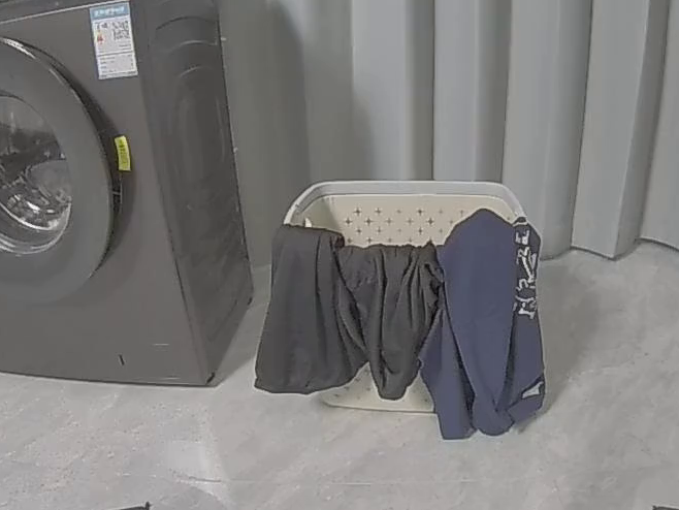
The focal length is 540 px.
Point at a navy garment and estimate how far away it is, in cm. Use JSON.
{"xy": [485, 317], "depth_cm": 77.1}
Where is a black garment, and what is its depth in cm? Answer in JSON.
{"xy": [333, 310], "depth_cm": 79.7}
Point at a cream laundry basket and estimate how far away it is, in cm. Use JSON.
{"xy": [407, 212], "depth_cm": 102.7}
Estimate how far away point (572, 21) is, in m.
1.195
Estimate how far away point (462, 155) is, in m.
1.319
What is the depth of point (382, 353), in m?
0.792
